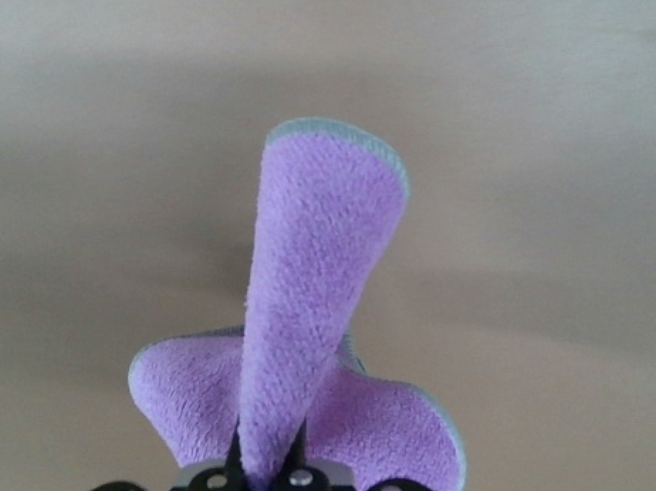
Query: Camera distance of point <44, 308> in metres? No need to be exact. Just the number.
Result: 0.47
Query: What's the depth of point <119, 488> in this frame in metres? No need to be exact. Just the number.
Result: 0.11
Query: What's the z-distance of point <472, 481> from the camera in metres? No need to be exact. Just the number.
Result: 0.45
Query: Say which is more distant from the camera: point <195, 405> or point <192, 134>.
Result: point <192, 134>
Query: How far is point <327, 443> from me, looking through this camera in metres? No need to be exact. Just the number.
Result: 0.16
